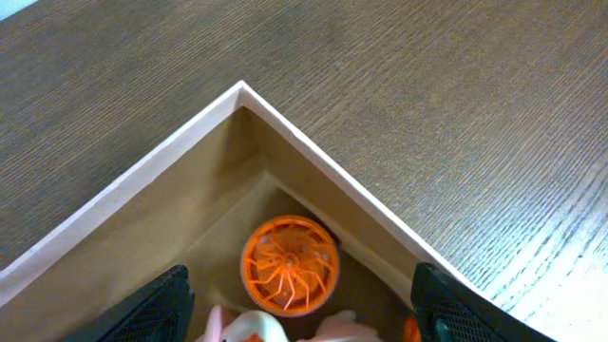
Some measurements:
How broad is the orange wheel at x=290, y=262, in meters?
Best guess: 0.05m.
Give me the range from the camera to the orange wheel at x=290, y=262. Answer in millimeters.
About 156mm from the camera.
